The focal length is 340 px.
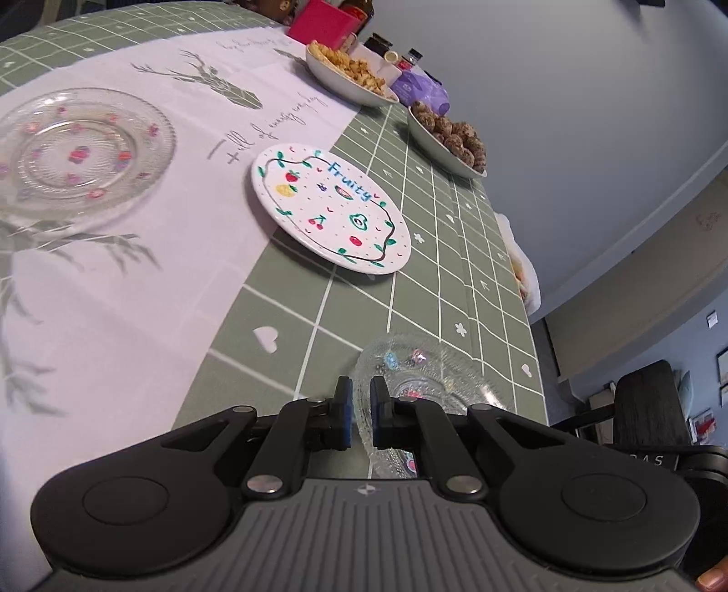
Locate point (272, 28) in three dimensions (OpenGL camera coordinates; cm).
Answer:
(-20.8, 61.6, -55.4)

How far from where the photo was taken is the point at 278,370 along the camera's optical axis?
0.541 ft

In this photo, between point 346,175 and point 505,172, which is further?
point 505,172

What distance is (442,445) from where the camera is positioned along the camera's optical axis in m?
0.075

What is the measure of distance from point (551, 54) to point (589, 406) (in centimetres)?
233.2

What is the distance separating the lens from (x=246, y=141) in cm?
25.9

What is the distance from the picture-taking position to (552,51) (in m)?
0.687

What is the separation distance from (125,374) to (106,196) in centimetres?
11.0

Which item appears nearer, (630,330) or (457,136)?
(457,136)

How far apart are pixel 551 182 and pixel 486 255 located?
0.843m

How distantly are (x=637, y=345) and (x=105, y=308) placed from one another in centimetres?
254.9

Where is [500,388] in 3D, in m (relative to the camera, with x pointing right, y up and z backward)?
(0.119, -0.074, -0.274)

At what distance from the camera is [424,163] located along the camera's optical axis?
50.7 centimetres

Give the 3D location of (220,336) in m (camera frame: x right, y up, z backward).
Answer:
(-0.071, -0.016, -0.155)

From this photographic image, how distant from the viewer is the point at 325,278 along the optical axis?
0.732ft

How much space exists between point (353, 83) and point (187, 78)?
0.815ft

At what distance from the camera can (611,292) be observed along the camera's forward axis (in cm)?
209.1

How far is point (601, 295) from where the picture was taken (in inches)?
85.41

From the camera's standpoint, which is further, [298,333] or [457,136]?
[457,136]

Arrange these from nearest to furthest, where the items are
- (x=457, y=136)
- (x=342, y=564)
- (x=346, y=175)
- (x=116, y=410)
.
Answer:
(x=342, y=564)
(x=116, y=410)
(x=346, y=175)
(x=457, y=136)

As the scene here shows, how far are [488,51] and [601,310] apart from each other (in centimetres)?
212.5

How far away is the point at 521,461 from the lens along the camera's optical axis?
63 mm

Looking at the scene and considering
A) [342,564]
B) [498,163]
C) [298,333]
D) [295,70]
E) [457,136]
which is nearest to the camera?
[342,564]
